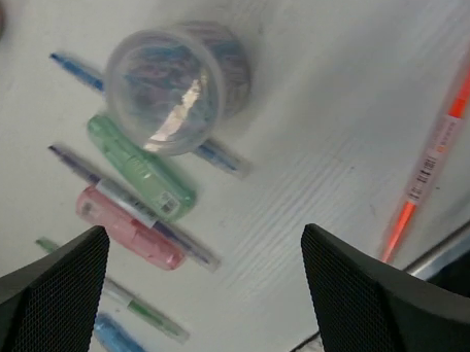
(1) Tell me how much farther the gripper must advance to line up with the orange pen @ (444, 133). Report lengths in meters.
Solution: Around 0.064 m forward.
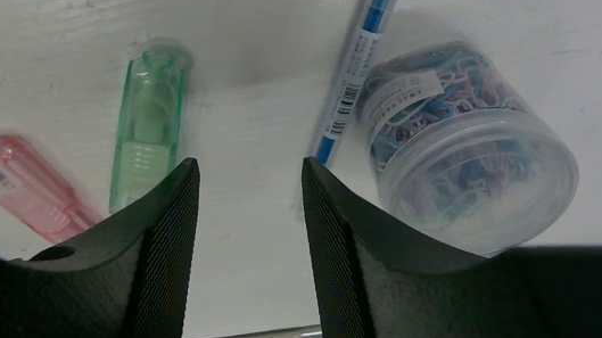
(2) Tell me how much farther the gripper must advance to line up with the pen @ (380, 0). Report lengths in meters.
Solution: Around 0.046 m forward.
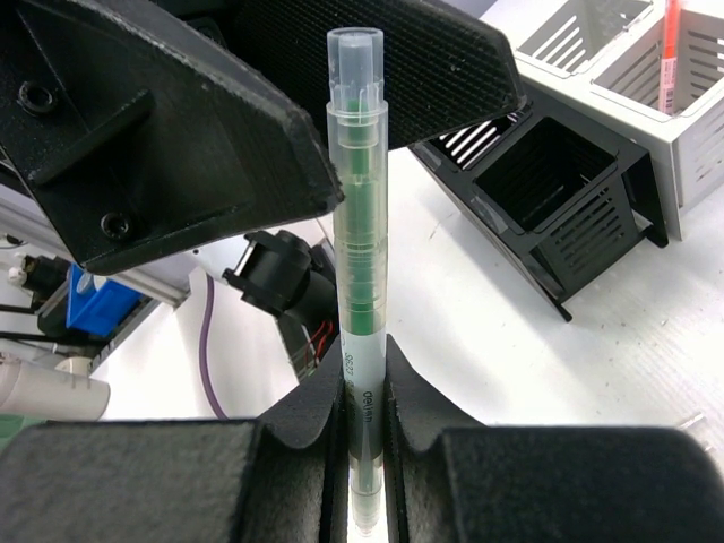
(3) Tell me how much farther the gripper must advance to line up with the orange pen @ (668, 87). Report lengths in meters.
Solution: Around 0.243 m forward.
